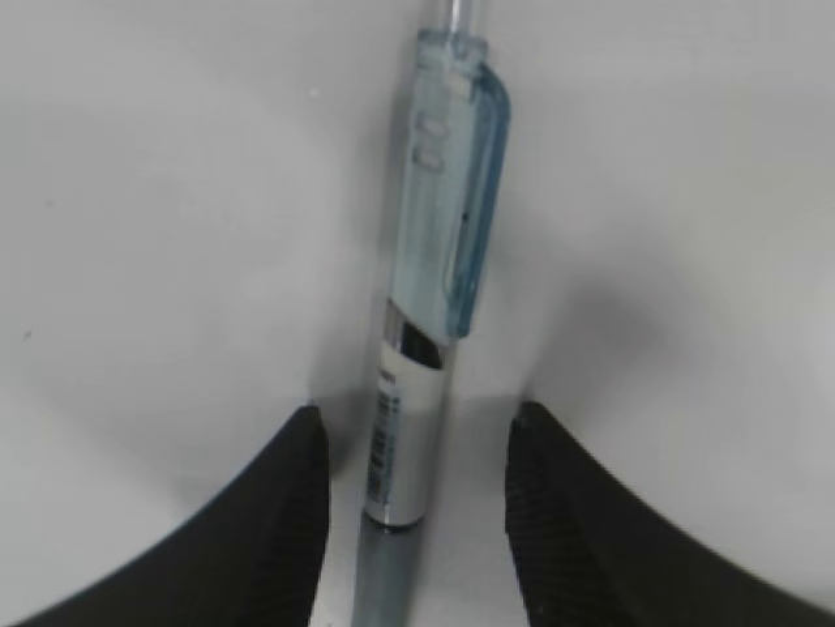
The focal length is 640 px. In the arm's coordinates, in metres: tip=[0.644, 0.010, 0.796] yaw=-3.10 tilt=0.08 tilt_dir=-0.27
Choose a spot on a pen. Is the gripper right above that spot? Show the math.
Pen: at (431, 354)
Spot straight below the gripper: (414, 423)
Offset right in the picture ~ 0.003 m
Offset up in the picture ~ 0.018 m
Picture right, in the arm's axes = (cos(yaw), sin(yaw)) = (cos(-3.10), sin(-3.10)) = (-0.999, -0.042)
Picture up, in the arm's axes = (-sin(yaw), cos(yaw)) = (0.042, -0.999)
Move = offset right * picture right + offset up * picture up = 0.003 * (-0.999, -0.042) + 0.018 * (0.042, -0.999) = (-0.002, -0.018) m
Goal = tip + move = (0.644, 0.010) + (-0.002, -0.018) = (0.642, -0.008) m
Length of the move = sqrt((-0.002)**2 + (-0.018)**2) = 0.018 m
Lined up (within 0.02 m)? 0.018 < 0.02, so yes
